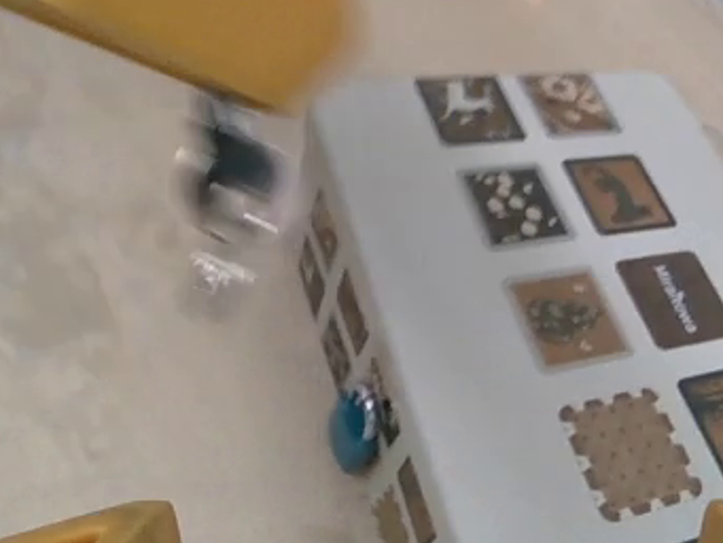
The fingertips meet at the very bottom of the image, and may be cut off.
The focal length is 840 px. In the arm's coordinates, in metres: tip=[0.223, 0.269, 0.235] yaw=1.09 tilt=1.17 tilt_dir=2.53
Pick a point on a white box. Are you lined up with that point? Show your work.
White box: pixel (609, 351)
Going straight down, the gripper lands: below the picture
Error right in the picture ≈ 0.102 m
Error up in the picture ≈ 0.122 m
Picture right, in the arm's axes = (cos(yaw), sin(yaw)) = (cos(1.09), sin(1.09)) = (0.462, 0.887)
Picture up, in the arm's axes = (-sin(yaw), cos(yaw)) = (-0.887, 0.462)
Move = error right × picture right + error up × picture up = 0.102 × (0.462, 0.887) + 0.122 × (-0.887, 0.462) = (-0.061, 0.147) m
New position = tip + move = (0.223, 0.269) + (-0.061, 0.147) = (0.162, 0.416) m
Length of the move = √((-0.061)² + 0.147²) = 0.159 m
Lined up (within 0.02 m)? 0.159 ≥ 0.02, so no
